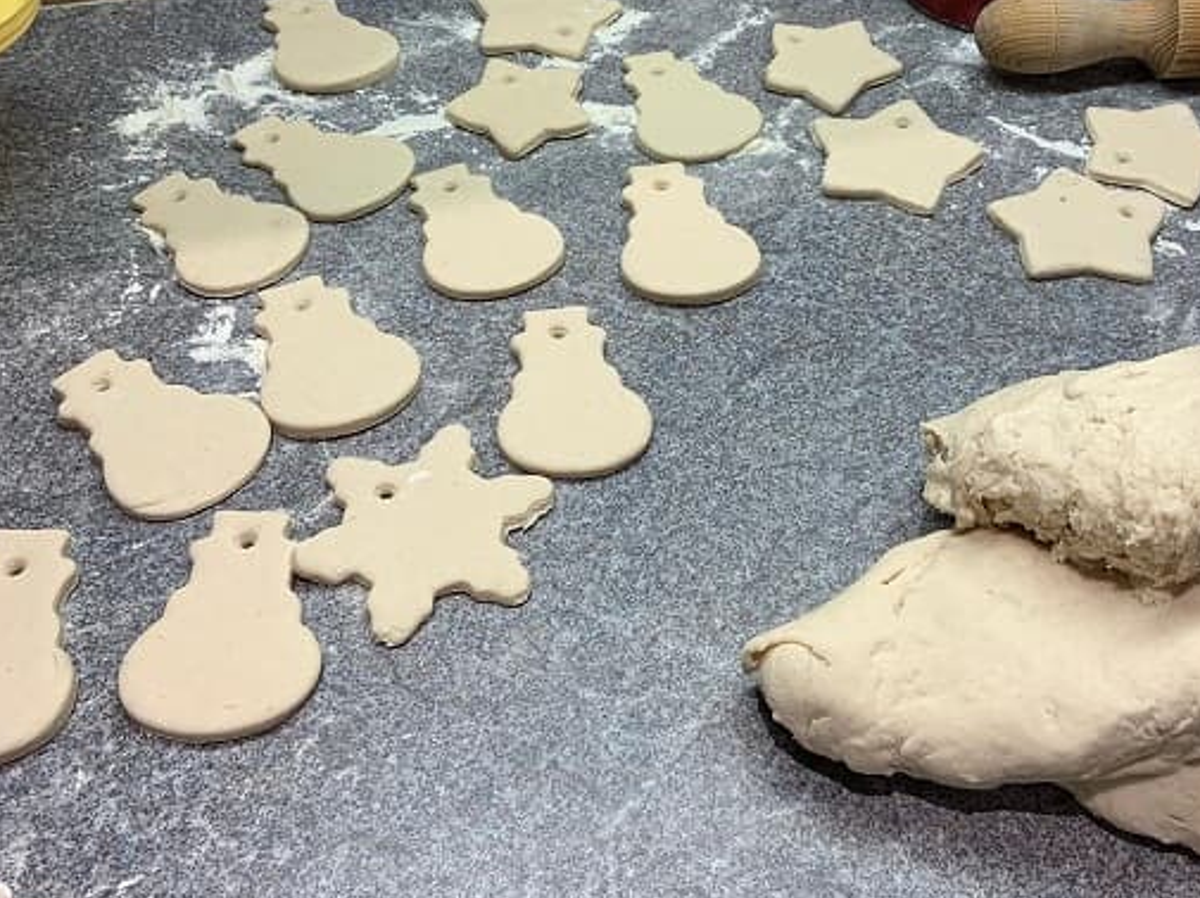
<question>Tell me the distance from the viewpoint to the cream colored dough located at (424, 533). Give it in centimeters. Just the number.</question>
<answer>71</answer>
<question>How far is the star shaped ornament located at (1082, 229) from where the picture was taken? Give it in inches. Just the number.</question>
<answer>33</answer>
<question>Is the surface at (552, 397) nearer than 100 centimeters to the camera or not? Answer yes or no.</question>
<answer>yes</answer>
